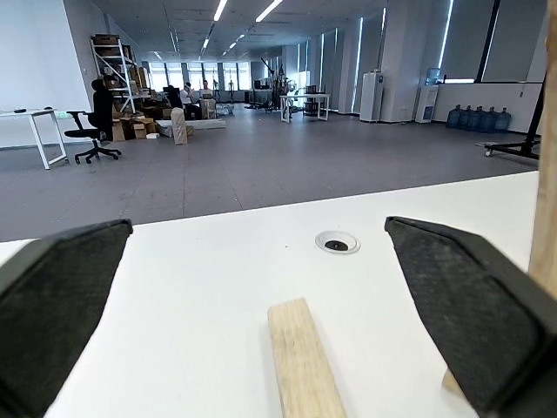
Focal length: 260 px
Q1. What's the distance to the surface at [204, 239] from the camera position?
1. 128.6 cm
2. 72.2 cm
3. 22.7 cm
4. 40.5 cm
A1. 4

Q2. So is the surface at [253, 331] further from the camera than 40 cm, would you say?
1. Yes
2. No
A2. 2

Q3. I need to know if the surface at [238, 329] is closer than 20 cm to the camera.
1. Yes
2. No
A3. 2

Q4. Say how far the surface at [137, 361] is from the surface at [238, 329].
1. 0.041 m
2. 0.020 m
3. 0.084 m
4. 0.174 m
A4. 3

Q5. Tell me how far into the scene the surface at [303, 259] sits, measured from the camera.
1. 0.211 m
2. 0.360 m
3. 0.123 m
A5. 2

